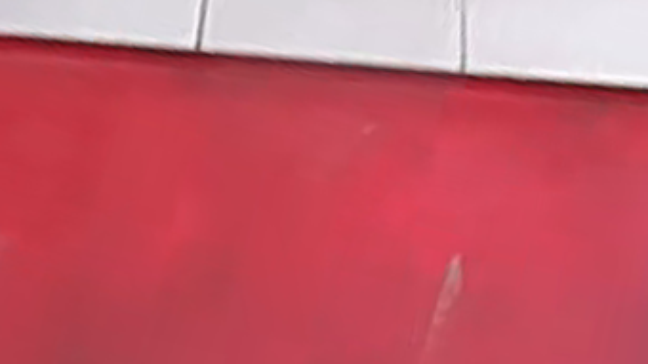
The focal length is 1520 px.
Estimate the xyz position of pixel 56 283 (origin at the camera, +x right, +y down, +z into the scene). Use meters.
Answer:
(-0.139, 0.053, 0.807)

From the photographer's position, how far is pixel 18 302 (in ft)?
2.622

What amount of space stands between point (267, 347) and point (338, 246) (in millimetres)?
74

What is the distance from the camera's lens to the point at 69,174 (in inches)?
33.39

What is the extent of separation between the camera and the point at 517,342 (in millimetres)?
793

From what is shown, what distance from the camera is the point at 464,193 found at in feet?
2.783

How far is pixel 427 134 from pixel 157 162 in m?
0.155

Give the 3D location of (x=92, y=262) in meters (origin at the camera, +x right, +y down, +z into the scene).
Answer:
(-0.121, 0.042, 0.814)

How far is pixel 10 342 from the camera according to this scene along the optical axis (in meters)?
0.785

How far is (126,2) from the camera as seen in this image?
3.838 ft

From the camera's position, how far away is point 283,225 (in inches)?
32.69

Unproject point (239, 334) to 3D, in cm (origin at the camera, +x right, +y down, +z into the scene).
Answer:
(-4.3, 7.9, 78.9)

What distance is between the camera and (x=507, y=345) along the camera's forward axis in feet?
2.596

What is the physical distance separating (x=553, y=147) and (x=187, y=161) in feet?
0.686

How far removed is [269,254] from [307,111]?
109 mm

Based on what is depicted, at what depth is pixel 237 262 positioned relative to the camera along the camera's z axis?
817mm

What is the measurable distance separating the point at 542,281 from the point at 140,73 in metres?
0.267

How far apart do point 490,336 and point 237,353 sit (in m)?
0.132
